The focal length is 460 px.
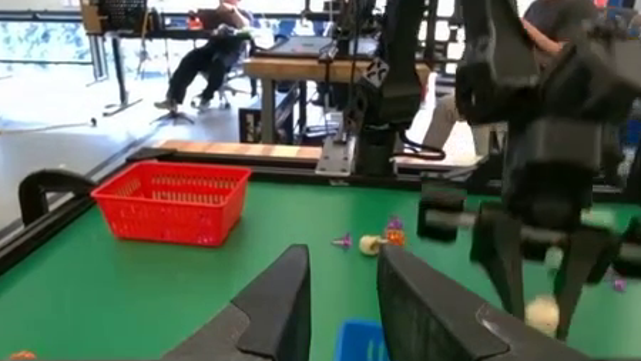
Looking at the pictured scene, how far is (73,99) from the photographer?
370.3 cm

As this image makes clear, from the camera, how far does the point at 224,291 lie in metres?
0.426

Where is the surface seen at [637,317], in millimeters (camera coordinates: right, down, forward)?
(279, 121, 414)

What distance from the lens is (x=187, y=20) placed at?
349.5 cm

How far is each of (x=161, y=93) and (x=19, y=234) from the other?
3541mm

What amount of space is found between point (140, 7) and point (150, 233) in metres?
3.451

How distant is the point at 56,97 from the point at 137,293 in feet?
12.913

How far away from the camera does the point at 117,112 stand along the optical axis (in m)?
3.684

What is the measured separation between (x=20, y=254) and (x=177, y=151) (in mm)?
302

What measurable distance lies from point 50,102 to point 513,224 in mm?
4113

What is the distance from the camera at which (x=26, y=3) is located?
357.4cm

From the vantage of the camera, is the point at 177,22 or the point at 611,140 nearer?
the point at 611,140

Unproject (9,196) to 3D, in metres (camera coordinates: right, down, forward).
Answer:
(-1.640, 0.082, 2.338)

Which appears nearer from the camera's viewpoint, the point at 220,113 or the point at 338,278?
the point at 338,278

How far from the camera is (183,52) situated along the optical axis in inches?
145.65

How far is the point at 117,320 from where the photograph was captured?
0.382 meters

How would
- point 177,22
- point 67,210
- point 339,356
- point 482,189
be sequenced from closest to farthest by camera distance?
point 339,356, point 67,210, point 482,189, point 177,22

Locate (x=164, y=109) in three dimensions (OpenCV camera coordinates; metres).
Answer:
(-1.279, -0.582, 3.724)

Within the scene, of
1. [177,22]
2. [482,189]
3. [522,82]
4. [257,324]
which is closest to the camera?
[257,324]

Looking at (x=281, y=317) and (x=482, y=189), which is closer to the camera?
(x=281, y=317)

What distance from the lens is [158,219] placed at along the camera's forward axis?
48.6 cm

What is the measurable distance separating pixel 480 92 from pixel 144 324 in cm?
35.9

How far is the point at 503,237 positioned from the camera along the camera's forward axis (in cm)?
33.9
